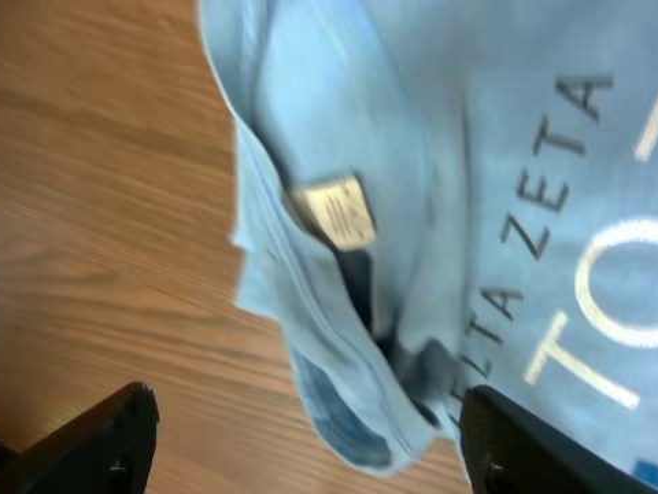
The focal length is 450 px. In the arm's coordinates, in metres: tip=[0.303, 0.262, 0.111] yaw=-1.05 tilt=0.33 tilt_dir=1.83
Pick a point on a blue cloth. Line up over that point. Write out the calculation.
Blue cloth: pixel (532, 124)
Going straight down, the gripper lands at: (377, 263)
Error right in the image ~ 0.046 m
Error up in the image ~ 0.054 m
Image right, in the arm's axes = (cos(yaw), sin(yaw)) = (cos(-1.05), sin(-1.05)) = (0.498, -0.867)
Image up, in the arm's axes = (-sin(yaw), cos(yaw)) = (0.867, 0.498)
Move = error right * image right + error up * image up = 0.046 * (0.498, -0.867) + 0.054 * (0.867, 0.498) = (0.070, -0.013) m
Target = tip + move = (0.303, 0.262) + (0.070, -0.013) = (0.373, 0.249) m
Distance to move = sqrt(0.070**2 + (-0.013)**2) = 0.071 m
Lined up already (within 0.02 m)? 0.071 >= 0.02, so no
